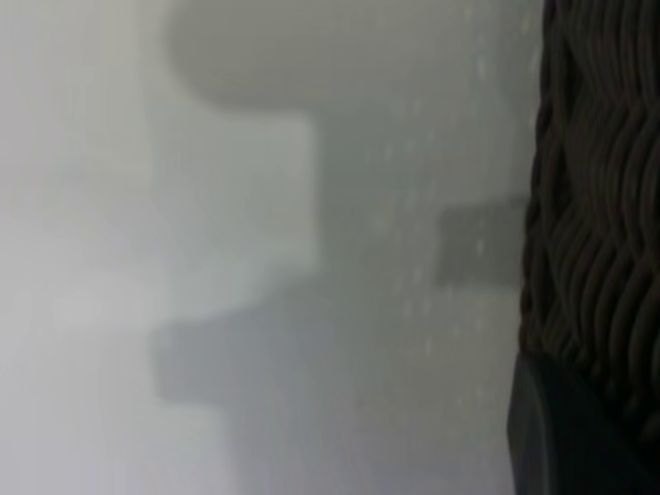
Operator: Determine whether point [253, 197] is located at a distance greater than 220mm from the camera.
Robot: no
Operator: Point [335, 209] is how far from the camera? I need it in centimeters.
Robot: 17.3cm
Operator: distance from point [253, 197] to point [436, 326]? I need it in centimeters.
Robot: 6.4cm
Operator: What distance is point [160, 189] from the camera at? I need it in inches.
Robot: 6.7in
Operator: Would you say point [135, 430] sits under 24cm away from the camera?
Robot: yes
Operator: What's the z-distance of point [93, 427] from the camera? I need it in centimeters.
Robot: 18.7cm
